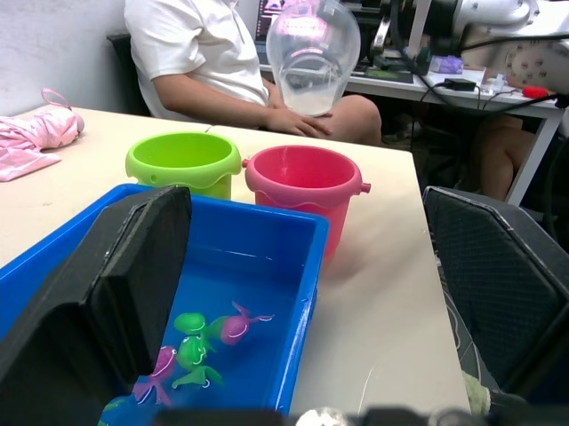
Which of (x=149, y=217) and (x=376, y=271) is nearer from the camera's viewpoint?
(x=149, y=217)

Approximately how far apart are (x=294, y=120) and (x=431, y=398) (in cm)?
69.6

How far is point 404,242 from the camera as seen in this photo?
407mm

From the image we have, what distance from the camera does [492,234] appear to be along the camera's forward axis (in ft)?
0.227

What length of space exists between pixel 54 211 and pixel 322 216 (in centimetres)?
33.5

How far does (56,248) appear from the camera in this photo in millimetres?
252

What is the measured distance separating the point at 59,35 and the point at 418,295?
3.092 ft

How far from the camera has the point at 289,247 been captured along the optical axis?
30.3 cm

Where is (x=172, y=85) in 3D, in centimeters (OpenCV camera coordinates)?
(-26.3, -29.6, 83.2)

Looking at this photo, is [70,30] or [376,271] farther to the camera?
[70,30]

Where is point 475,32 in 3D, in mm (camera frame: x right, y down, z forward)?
(176, -162, 317)

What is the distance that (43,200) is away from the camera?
451 mm

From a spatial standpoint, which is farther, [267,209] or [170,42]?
[170,42]

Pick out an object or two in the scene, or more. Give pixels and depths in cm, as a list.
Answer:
- white shirt (191,44): 84.9 cm

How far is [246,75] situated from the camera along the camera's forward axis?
971 millimetres

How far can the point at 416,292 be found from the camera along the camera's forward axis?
1.117 ft

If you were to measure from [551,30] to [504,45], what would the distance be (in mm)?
33

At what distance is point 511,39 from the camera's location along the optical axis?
303 mm
